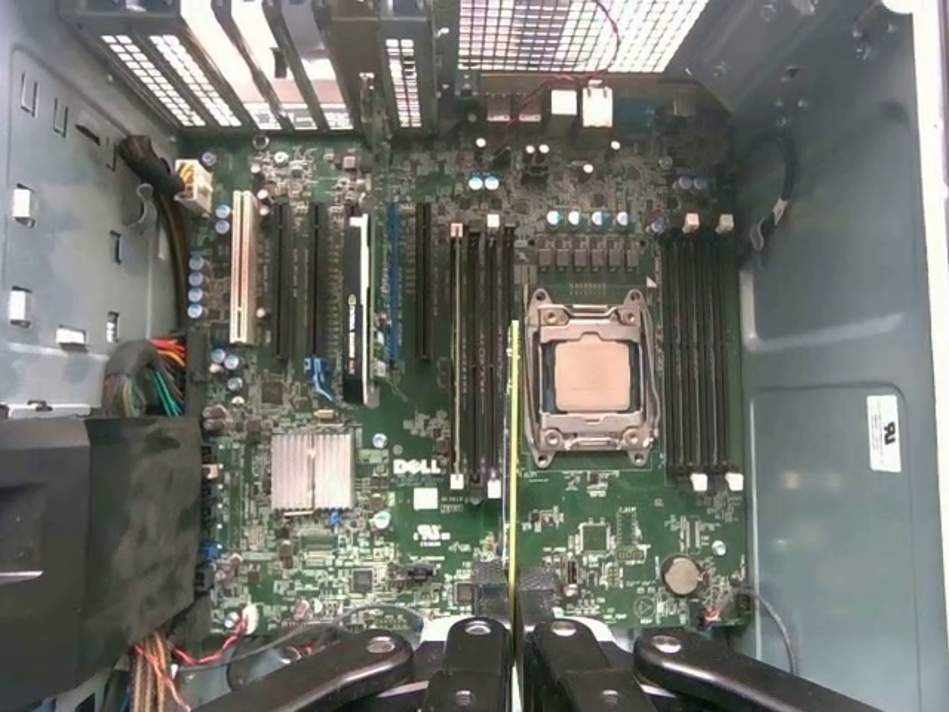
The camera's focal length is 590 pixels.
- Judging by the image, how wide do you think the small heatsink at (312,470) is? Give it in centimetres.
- About 4.5 cm.
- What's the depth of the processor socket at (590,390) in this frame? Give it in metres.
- It's 0.335 m away.
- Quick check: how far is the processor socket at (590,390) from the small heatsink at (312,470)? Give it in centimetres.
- I'd say 16.2 cm.
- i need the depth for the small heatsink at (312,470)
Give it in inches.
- I'd estimate 12.8 in.
